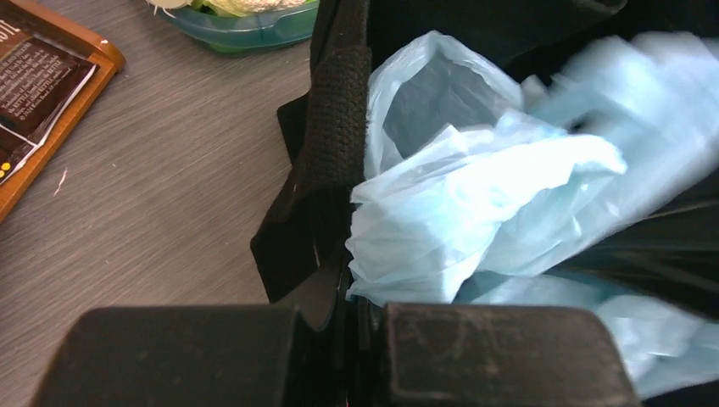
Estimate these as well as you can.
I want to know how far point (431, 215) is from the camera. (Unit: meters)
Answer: 0.088
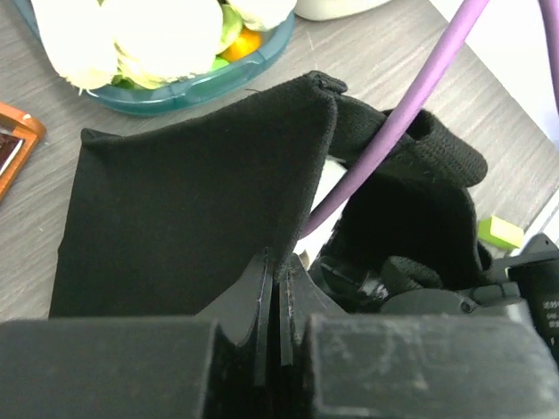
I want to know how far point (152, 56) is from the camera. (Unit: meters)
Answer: 0.338
